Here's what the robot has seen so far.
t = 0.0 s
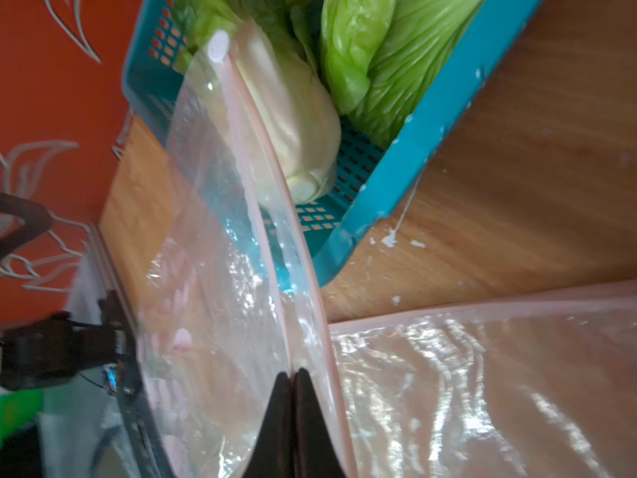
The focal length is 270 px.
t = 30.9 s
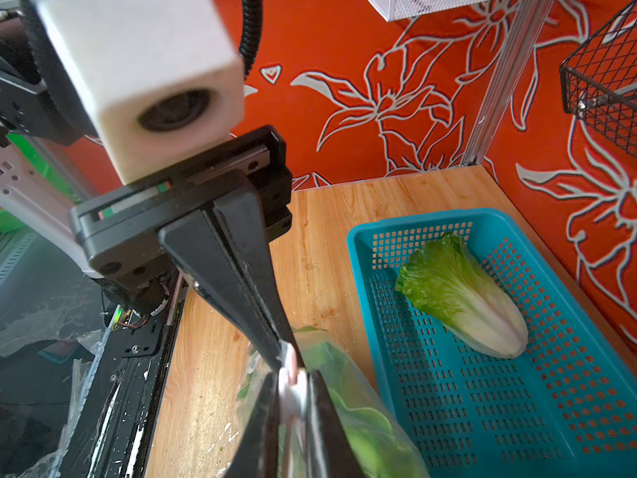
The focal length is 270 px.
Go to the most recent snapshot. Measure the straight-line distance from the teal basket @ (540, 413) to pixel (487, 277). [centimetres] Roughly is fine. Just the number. 17
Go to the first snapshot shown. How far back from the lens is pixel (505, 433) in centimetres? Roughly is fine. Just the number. 17
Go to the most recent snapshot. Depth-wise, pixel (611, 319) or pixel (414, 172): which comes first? pixel (611, 319)
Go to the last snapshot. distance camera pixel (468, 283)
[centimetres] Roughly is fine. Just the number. 41
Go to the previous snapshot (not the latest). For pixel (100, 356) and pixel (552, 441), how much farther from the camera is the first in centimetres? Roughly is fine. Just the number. 24
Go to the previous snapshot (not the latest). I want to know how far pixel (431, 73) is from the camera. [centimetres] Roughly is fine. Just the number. 15
